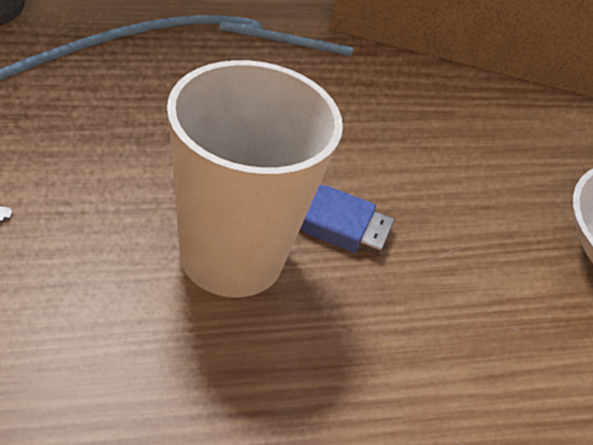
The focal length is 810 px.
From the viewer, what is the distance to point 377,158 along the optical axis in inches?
18.21

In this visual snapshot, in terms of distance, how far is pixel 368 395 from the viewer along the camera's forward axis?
0.352 meters

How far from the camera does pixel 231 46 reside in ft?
1.689

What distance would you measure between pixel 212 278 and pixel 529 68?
0.284 m

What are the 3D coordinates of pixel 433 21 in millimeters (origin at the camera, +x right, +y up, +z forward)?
(88, 130, 526)

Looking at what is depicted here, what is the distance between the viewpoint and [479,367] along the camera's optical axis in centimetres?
37.3

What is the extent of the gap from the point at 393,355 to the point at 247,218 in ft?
0.320

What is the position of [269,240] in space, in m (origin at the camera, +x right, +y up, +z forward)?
(-0.011, -0.008, 0.344)

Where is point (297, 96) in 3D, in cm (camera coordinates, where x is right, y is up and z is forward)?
(0.0, 5.5, 35.6)

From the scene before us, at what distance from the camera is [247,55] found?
51.0 cm

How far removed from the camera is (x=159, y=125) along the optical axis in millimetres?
451

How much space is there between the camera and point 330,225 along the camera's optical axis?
0.403 m

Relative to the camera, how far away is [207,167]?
12.22 inches

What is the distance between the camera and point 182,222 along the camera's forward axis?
353 millimetres
